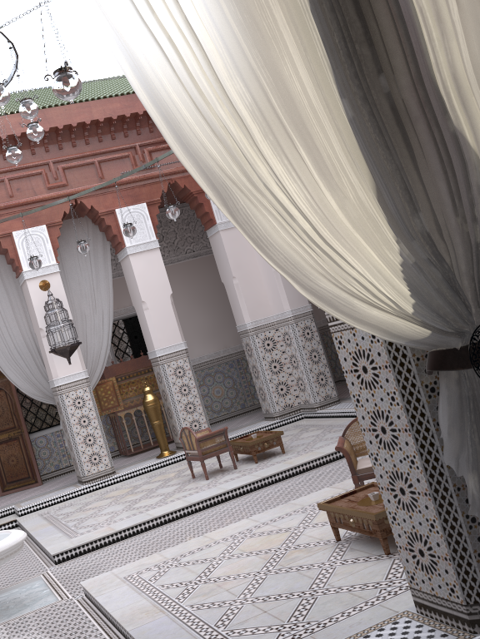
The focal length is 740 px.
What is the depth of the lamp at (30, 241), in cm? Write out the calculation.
Endpoints: (23, 215), (33, 270)
Actual size ≈ 33.5 cm
Apparent size = √((33 - 23)² + (270 - 215)²) = 56 px
Depth = focal length × actual size / apparent size = 740 × 33.5 / 56 = 442.7 cm
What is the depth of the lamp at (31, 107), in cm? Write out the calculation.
Endpoints: (16, 70), (34, 142)
Actual size ≈ 32.7 cm
Apparent size = √((34 - 16)² + (142 - 70)²) = 74 px
Depth = focal length × actual size / apparent size = 740 × 32.7 / 74 = 327.0 cm
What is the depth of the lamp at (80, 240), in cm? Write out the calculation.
Endpoints: (71, 200), (82, 254)
Actual size ≈ 32.7 cm
Apparent size = √((82 - 71)² + (254 - 200)²) = 55 px
Depth = focal length × actual size / apparent size = 740 × 32.7 / 55 = 440.0 cm
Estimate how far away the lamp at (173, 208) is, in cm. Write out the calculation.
Endpoints: (161, 156), (175, 221)
Actual size ≈ 37.3 cm
Apparent size = √((175 - 161)² + (221 - 156)²) = 66 px
Depth = focal length × actual size / apparent size = 740 × 37.3 / 66 = 418.2 cm
